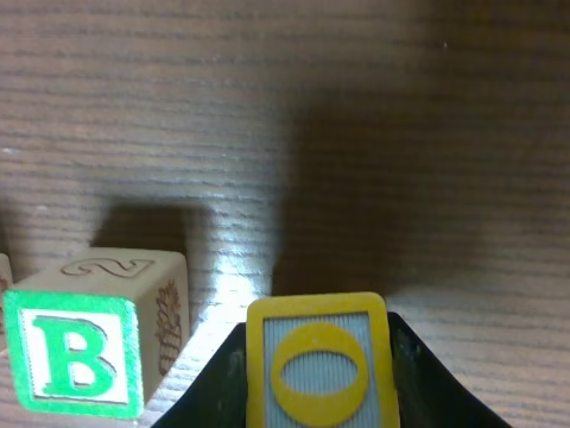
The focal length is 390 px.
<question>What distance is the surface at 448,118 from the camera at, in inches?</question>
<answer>Roughly 3.7 in.</answer>
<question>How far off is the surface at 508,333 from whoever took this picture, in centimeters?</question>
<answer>10.5 cm from the camera.</answer>
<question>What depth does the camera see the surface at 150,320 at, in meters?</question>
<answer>0.090 m, roughly.</answer>
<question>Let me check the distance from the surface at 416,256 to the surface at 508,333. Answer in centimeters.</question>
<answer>About 3.5 cm apart.</answer>
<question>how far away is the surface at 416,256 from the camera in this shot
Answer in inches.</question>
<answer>It's 4.1 in away.</answer>
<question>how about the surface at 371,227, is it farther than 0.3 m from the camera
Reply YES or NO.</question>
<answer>NO.</answer>
